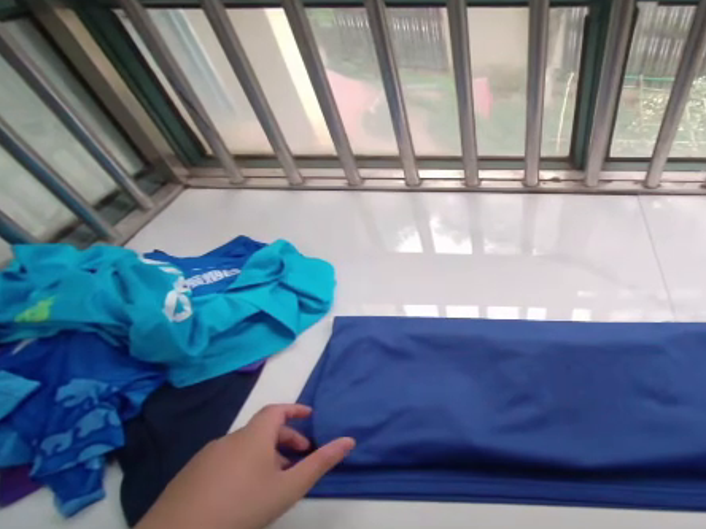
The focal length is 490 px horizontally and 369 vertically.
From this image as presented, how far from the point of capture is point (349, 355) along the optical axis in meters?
0.58

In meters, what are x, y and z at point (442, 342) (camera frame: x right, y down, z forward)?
(0.102, 0.118, 0.553)

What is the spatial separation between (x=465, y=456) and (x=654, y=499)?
172 millimetres

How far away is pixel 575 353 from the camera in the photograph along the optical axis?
0.48m

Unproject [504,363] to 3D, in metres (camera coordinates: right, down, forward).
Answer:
(0.158, 0.140, 0.500)

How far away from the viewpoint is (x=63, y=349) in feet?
1.96

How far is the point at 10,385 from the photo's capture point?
58.1cm

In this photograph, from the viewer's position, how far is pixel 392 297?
1192mm

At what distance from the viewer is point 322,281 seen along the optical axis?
68.0 centimetres

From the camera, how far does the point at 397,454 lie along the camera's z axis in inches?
18.16

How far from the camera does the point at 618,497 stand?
0.38 meters

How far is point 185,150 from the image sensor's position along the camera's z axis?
989mm

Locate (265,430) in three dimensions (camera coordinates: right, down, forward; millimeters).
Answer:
(-65, 181, 446)
